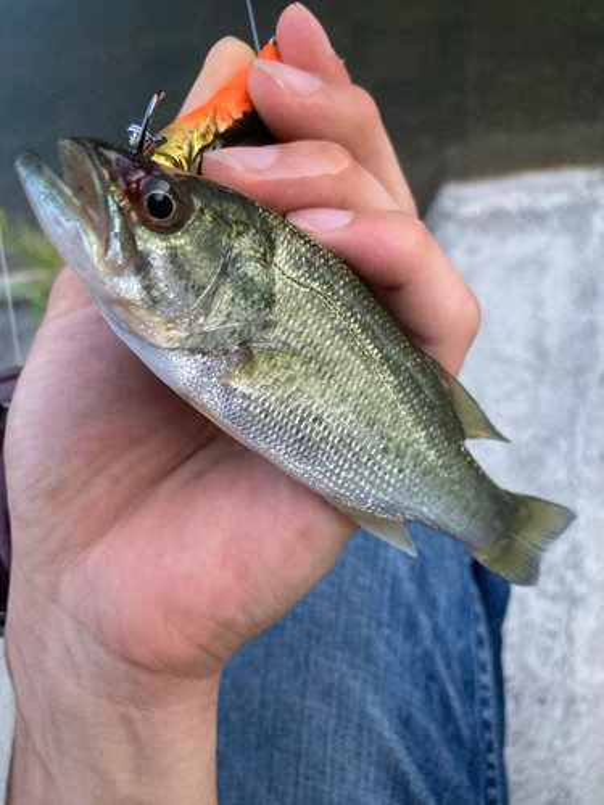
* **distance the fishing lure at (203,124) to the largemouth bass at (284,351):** 6.1 cm
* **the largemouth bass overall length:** 15.8 cm
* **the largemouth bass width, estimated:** 4.8 cm
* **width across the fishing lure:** 1.9 cm
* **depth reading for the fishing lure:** 15.7 cm
